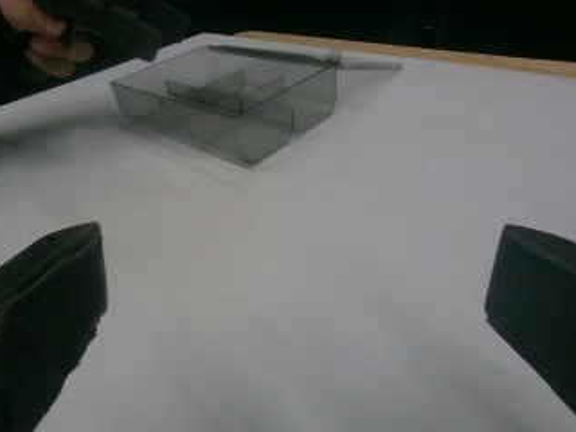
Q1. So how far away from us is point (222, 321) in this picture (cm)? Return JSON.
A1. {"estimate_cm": 18.9}

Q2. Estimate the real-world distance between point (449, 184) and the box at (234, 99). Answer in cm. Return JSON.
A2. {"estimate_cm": 23.1}

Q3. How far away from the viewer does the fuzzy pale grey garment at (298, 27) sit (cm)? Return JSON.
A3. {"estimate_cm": null}

